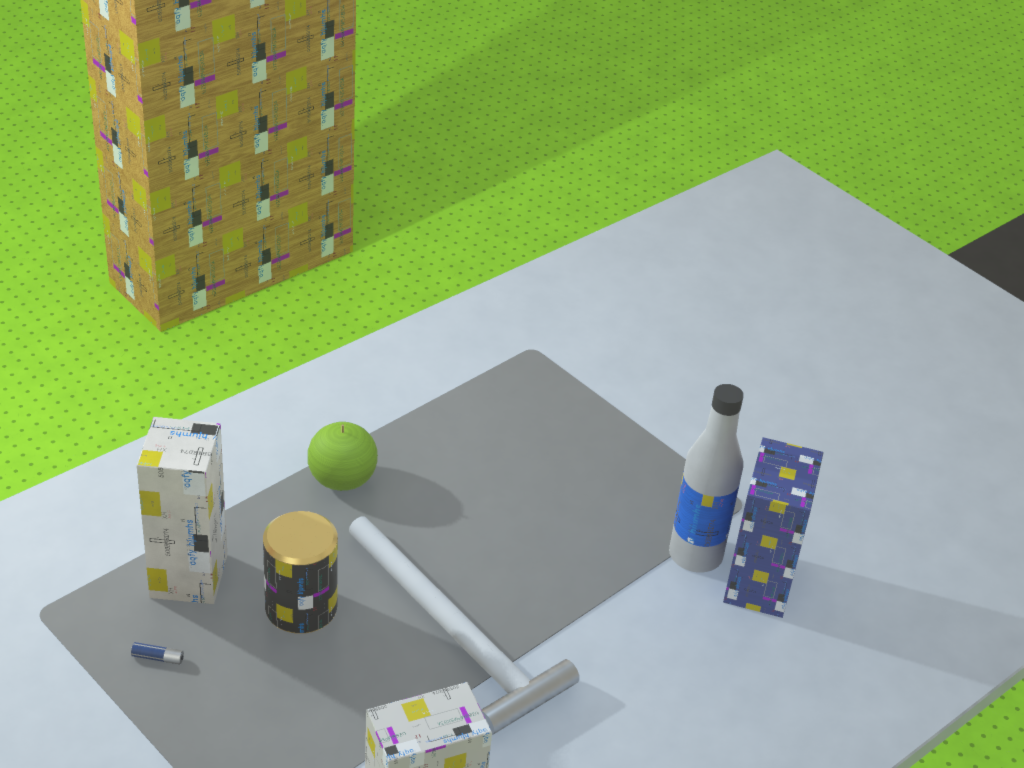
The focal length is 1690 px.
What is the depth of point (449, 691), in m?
1.476
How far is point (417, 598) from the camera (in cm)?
175.9
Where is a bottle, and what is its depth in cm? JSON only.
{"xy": [709, 487], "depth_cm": 175.4}
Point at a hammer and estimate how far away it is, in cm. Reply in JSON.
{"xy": [469, 635], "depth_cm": 171.3}
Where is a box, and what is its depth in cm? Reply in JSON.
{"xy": [773, 526], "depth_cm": 171.9}
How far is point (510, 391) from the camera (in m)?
2.043
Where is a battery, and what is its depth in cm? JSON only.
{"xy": [157, 653], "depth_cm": 168.1}
